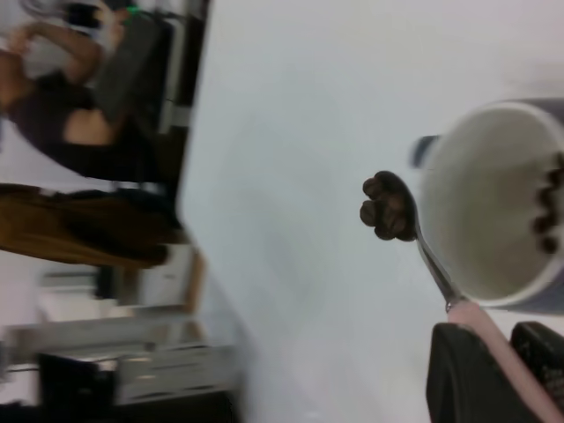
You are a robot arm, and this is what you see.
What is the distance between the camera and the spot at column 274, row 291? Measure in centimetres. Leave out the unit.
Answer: 55.3
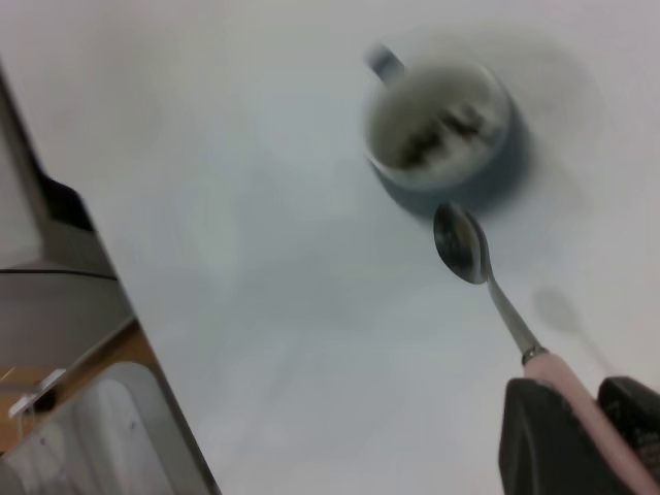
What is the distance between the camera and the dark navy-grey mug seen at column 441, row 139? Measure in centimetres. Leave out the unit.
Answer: 35.6
